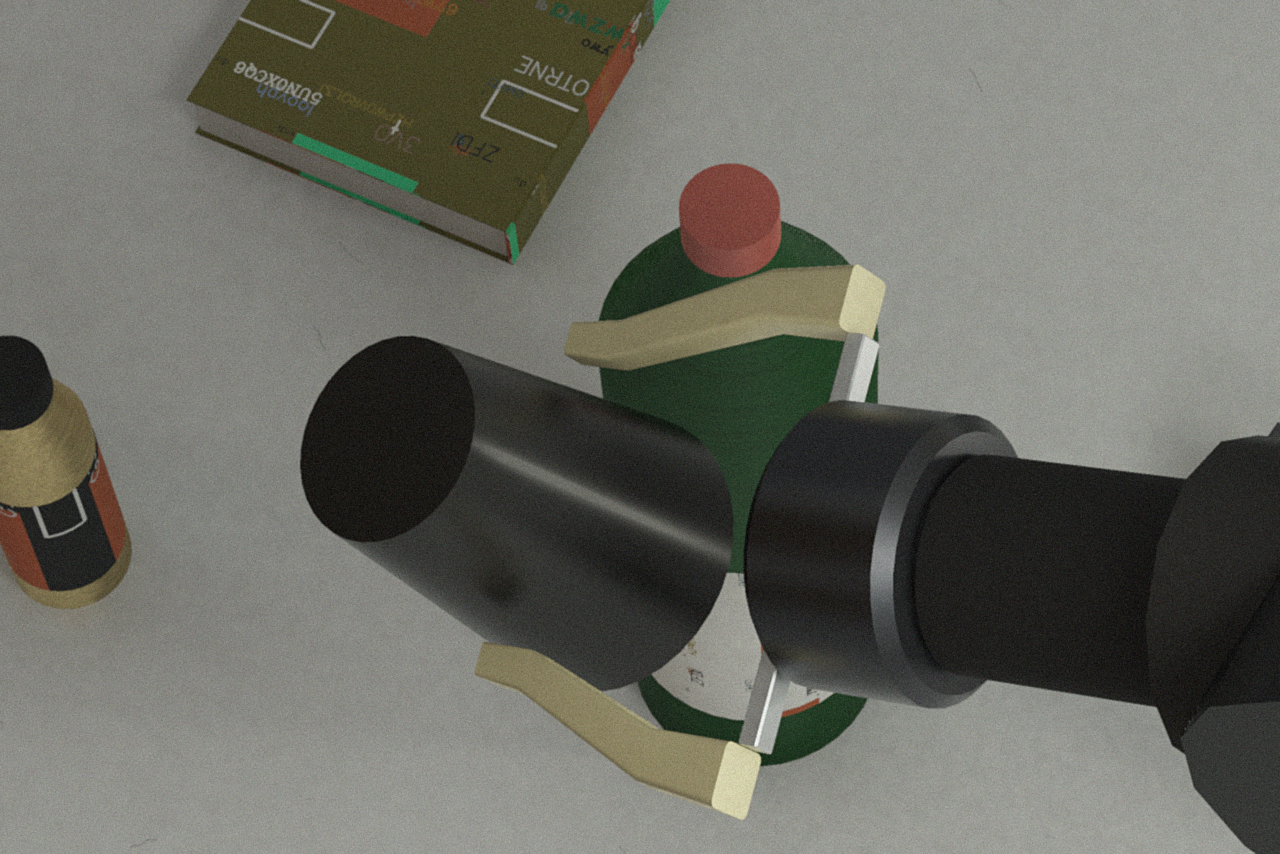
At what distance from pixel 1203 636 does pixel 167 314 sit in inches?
27.38

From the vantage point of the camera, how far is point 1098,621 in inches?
39.78

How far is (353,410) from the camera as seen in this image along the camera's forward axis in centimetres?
112.3

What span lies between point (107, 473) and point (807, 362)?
12.97 inches

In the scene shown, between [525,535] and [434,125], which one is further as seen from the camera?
[434,125]

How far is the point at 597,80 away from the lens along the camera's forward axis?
5.271 feet

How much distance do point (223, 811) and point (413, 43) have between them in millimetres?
316

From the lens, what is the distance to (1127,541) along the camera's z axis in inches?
39.70

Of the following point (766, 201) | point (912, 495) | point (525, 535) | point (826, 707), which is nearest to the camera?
point (912, 495)

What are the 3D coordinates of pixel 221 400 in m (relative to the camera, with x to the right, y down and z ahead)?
(-0.157, -0.010, 1.575)

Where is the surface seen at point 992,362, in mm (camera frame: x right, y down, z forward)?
(131, -24, 1566)

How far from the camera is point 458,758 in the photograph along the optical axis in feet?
4.924

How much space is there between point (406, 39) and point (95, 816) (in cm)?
33.0

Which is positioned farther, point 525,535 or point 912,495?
point 525,535

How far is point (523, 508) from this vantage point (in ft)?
3.654

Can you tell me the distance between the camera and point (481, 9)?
5.327ft

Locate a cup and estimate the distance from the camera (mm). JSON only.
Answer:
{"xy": [522, 505], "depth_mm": 1113}

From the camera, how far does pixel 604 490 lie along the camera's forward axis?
1.135 meters
